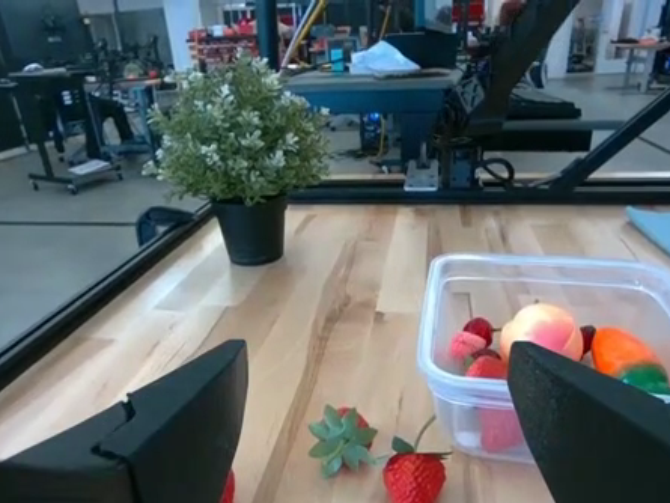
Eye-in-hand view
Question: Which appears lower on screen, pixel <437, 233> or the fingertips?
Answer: In the 2D image, the fingertips appear lower than pixel <437, 233>.

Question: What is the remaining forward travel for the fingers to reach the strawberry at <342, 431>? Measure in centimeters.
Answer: 15.3 centimeters in the pointing direction.

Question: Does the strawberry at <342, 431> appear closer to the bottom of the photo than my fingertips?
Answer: Yes.

